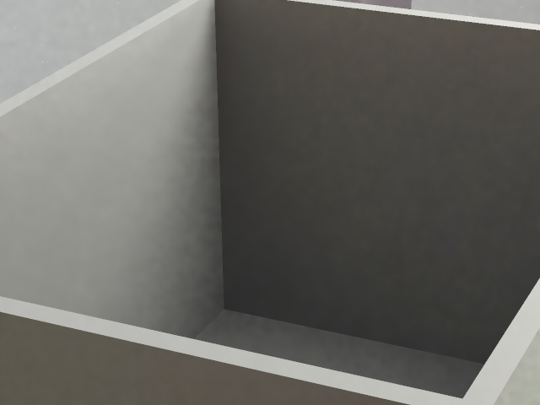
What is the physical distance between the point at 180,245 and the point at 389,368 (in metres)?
0.15

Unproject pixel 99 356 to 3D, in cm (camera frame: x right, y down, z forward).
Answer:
(-6.0, 5.4, 51.9)

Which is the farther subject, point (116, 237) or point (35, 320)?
point (116, 237)

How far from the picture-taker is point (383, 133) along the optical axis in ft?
2.90

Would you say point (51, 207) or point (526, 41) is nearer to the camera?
point (51, 207)

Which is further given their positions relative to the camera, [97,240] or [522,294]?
[522,294]

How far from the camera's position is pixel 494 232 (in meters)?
0.88

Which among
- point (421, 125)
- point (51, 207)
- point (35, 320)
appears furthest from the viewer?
point (421, 125)

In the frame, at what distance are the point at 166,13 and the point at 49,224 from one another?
159 millimetres

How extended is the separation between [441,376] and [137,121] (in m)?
0.24

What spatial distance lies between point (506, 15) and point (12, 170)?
3.14 meters

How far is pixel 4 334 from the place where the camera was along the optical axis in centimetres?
53.4

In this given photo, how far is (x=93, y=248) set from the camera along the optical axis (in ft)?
2.66

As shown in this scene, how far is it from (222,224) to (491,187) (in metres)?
0.19

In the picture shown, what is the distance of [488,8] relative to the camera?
3.81 meters

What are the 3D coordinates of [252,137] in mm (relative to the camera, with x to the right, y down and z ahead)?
(-11, -41, 924)

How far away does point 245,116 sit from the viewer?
0.92 metres

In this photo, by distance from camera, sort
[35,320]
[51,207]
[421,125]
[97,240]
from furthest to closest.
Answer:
[421,125] → [97,240] → [51,207] → [35,320]

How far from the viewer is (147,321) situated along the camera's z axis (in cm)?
88.5

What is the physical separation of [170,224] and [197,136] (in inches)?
2.27

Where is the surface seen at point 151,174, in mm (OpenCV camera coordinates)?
(-69, -16, 860)

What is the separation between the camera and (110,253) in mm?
830

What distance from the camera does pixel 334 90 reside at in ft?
2.91
